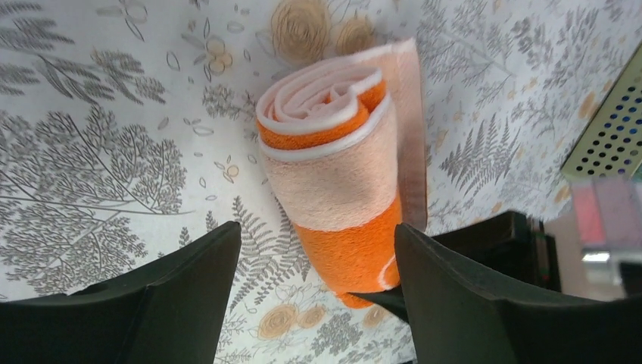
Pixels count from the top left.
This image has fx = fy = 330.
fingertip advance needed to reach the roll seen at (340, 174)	1.0 in
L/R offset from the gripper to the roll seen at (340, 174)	right by 0.5 in
